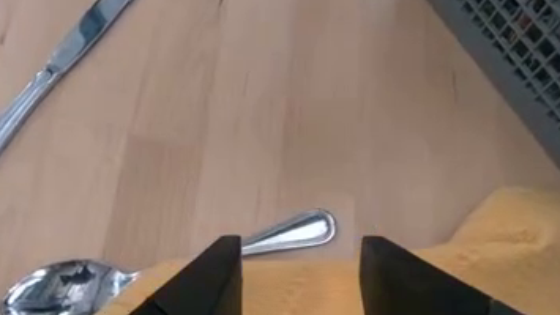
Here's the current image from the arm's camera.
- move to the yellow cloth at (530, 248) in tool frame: right 0.134 meters, then down 0.072 meters, then forward 0.140 meters
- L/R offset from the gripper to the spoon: left 0.108 meters
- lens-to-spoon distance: 0.253 meters
